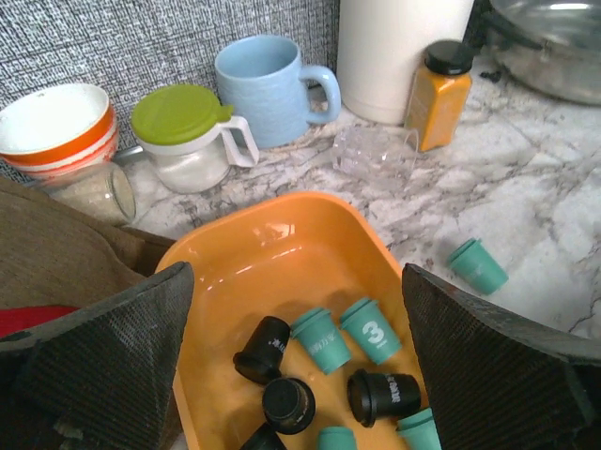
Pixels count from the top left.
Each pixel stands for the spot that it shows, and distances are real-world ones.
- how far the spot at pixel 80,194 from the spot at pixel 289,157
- The distance from the spot at pixel 80,194 to the spot at pixel 289,157 is 8.3in.
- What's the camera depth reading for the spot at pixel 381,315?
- The camera sees the spot at pixel 381,315 at a depth of 10.7in.
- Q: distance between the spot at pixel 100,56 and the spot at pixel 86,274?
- From the spot at pixel 100,56 to the spot at pixel 86,274 it is 10.0in.
